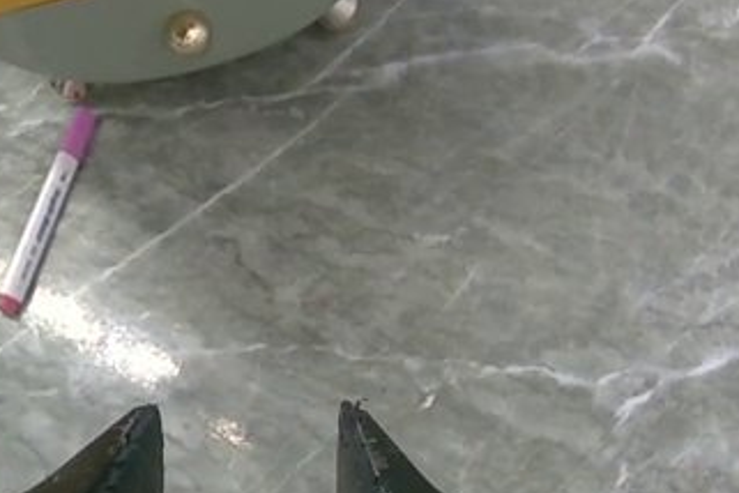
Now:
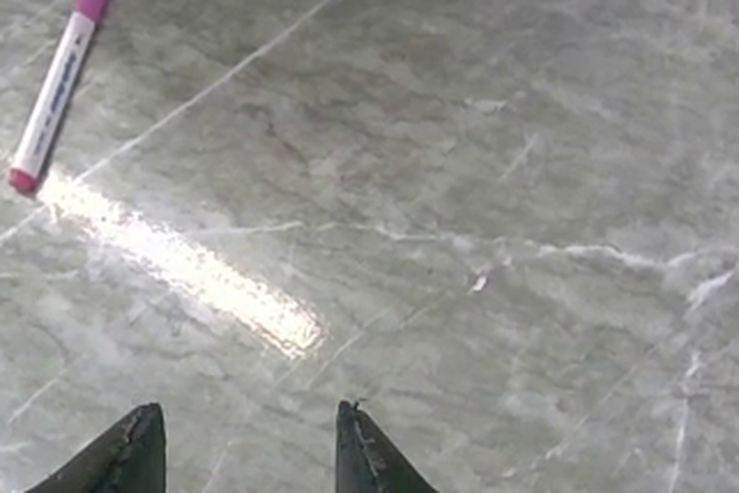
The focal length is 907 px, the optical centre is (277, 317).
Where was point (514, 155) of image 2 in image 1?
[458, 284]
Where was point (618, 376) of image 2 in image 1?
[555, 485]
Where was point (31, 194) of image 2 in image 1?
[16, 317]
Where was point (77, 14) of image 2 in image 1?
[62, 153]
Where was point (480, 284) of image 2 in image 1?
[429, 401]
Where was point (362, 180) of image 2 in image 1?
[321, 306]
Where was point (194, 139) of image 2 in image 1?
[168, 267]
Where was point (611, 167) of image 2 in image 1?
[544, 295]
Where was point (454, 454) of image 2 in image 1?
out of view
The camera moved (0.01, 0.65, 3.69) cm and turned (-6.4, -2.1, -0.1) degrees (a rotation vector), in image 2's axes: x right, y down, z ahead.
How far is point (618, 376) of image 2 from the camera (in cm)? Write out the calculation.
Same point in image 1: (555, 485)
Lens distortion: small
Without the rotation = (555, 485) rotated by (6.4, 2.1, 0.1) degrees = (587, 384)
Disparity in x = 587 - 618 = -31 px
Pixels from centre = 587 - 277 = 310 px
Depth = (focal length * move right - pixels from centre * move ahead) / disparity = (907 * 0.01 - 310 * 3.69) / (-31) = (9.07 - 1143.9) / (-31) = -1134.83 / (-31) = 36.6 cm
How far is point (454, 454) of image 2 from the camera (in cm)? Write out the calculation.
Same point in image 1: out of view, so can't triangulate
Depth: about 37.0 cm
